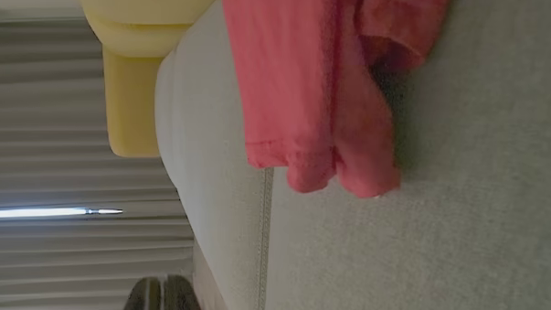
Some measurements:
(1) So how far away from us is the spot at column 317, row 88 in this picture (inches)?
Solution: Approx. 7.6 in
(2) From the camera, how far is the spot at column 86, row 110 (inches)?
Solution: Approx. 136.1 in
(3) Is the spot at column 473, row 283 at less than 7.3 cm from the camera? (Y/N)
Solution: N
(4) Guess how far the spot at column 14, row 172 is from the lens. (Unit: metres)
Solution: Approx. 3.355 m
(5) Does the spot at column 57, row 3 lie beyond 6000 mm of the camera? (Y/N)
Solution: N
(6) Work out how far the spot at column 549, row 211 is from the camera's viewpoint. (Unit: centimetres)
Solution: Approx. 14.7 cm
